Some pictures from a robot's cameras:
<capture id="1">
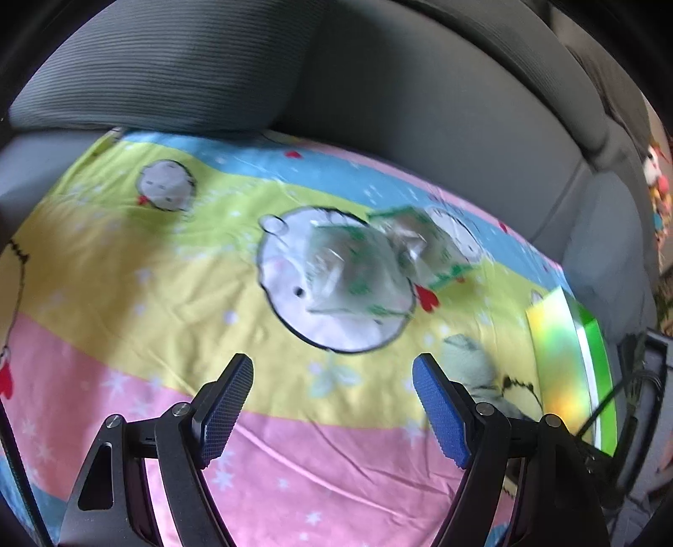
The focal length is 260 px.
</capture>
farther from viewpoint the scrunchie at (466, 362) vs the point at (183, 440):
scrunchie at (466, 362)
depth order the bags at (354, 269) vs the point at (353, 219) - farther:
point at (353, 219)
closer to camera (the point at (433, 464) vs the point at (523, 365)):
point at (433, 464)
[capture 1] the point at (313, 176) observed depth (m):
0.29
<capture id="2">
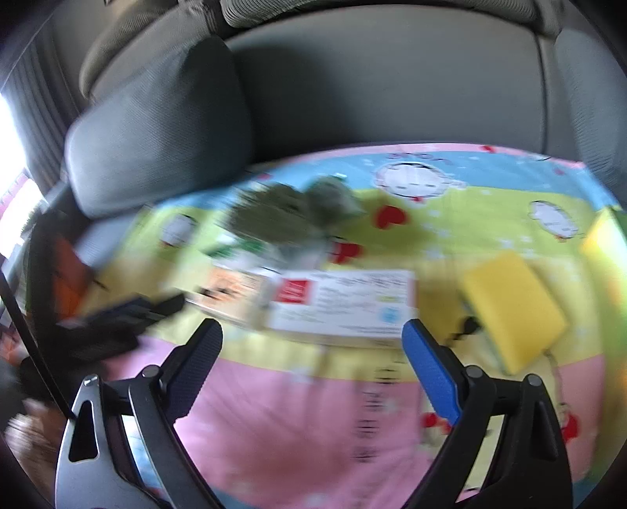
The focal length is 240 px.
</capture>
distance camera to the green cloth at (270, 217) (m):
0.20
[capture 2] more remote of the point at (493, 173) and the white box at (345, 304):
point at (493, 173)
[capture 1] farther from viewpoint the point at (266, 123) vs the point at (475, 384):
point at (266, 123)
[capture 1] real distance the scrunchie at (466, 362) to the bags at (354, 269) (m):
0.14
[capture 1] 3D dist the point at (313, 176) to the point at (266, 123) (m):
0.12
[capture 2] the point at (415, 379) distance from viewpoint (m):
0.15
